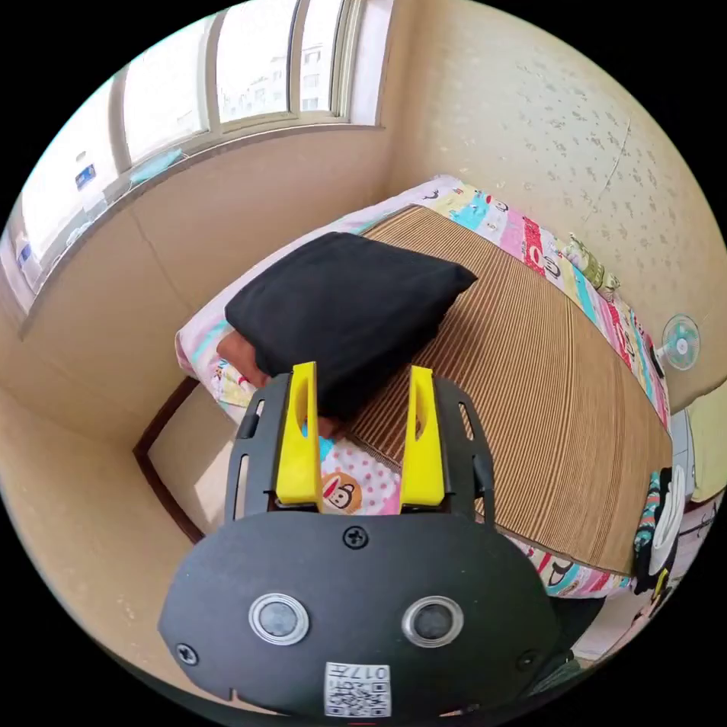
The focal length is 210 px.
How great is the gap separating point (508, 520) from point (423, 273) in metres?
0.456

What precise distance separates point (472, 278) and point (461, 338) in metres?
0.125

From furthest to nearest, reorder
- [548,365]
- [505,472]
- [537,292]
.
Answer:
[537,292] → [548,365] → [505,472]

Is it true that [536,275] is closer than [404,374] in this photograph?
No

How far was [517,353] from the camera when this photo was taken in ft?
1.391

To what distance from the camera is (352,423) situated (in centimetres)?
29.9

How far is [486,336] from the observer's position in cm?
43.1

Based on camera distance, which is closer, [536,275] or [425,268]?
[425,268]

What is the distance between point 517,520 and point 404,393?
1.005ft

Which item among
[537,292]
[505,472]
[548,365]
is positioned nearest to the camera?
[505,472]

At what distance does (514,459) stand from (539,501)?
111 mm

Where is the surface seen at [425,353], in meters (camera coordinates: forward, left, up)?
(0.381, -0.113, 0.018)

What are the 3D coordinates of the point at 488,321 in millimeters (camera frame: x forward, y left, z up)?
(456, -295, 100)

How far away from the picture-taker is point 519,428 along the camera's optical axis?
13.11 inches

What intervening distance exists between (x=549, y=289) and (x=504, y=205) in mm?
1062

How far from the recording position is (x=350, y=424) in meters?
0.297

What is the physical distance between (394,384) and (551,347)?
491 millimetres

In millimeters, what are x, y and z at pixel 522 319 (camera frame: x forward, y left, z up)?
(489, -435, 123)

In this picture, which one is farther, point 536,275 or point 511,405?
point 536,275

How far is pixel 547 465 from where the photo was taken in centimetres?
30.1

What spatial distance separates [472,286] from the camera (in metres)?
0.515

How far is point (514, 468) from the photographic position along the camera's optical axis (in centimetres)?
29.5

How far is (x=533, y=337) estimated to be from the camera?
46.4 centimetres
